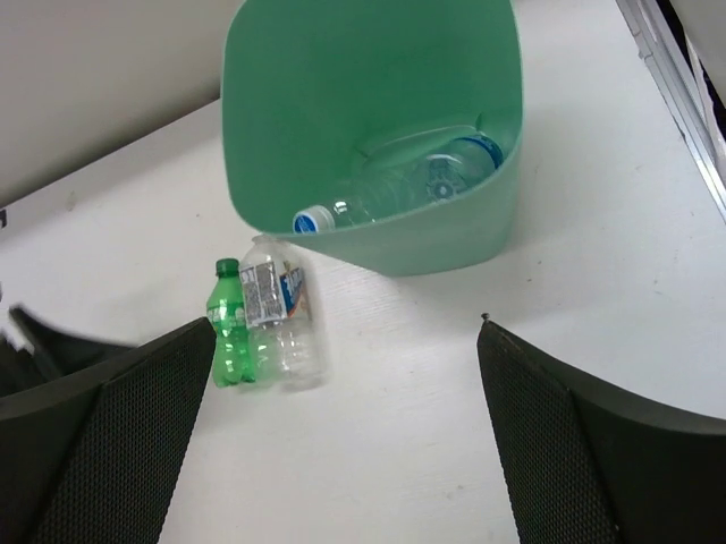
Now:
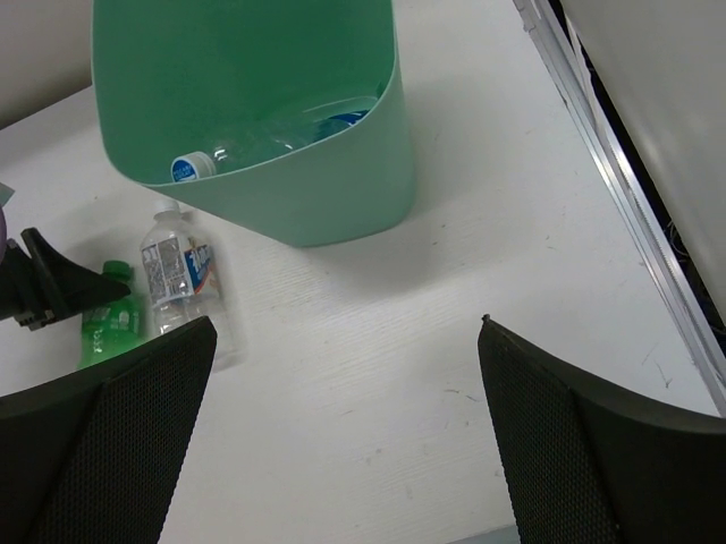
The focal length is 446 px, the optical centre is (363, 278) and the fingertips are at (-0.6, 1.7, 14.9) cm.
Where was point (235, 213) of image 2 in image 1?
[338, 253]
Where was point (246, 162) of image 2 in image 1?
[363, 216]
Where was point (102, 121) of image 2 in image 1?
[230, 173]
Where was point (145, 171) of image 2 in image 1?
[264, 218]
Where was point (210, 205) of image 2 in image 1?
[317, 247]
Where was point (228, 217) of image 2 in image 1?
[330, 254]
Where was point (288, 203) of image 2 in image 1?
[394, 249]
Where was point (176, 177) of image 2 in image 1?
[297, 231]
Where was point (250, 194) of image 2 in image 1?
[361, 244]
